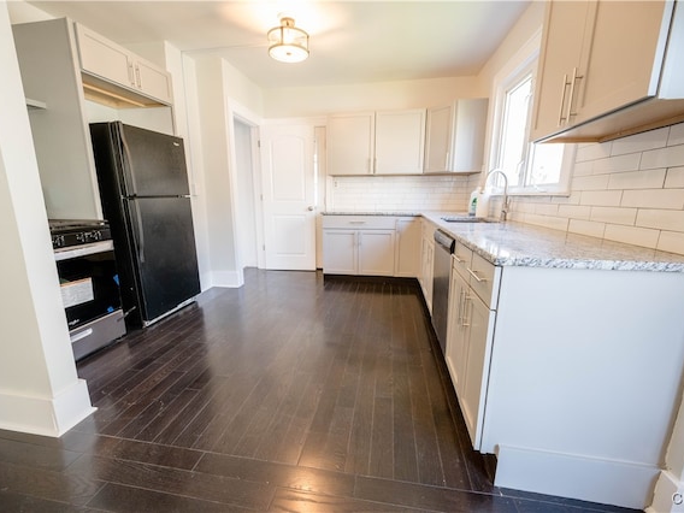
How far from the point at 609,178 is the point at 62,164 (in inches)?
134

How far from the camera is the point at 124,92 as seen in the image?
2444 millimetres

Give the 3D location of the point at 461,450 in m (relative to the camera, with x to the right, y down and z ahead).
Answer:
(0.52, 0.86, 1.31)

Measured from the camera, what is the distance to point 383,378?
1.82m

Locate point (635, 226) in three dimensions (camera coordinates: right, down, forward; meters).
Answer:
(1.24, -0.13, 1.28)

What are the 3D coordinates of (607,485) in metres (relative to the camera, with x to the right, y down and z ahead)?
(0.97, 0.84, 1.10)

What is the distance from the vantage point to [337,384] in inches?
69.0

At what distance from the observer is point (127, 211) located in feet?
7.38

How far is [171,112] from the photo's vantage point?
282 centimetres

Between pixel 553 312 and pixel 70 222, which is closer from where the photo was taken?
pixel 553 312

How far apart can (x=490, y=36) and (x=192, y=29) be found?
8.77ft

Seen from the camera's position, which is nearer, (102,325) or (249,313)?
(102,325)

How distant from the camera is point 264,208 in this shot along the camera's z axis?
14.2ft

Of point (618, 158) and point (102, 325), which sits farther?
point (102, 325)

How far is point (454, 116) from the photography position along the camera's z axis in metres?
3.38

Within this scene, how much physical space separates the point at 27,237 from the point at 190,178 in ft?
6.96

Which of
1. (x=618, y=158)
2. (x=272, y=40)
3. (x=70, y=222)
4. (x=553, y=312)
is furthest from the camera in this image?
(x=272, y=40)

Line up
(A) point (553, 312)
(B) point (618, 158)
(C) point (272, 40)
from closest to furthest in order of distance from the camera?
(A) point (553, 312)
(B) point (618, 158)
(C) point (272, 40)

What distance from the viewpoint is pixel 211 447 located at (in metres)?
1.31

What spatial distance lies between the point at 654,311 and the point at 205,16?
3.27 m

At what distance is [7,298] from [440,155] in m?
3.79

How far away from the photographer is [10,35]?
116 centimetres

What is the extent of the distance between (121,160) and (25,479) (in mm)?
1966
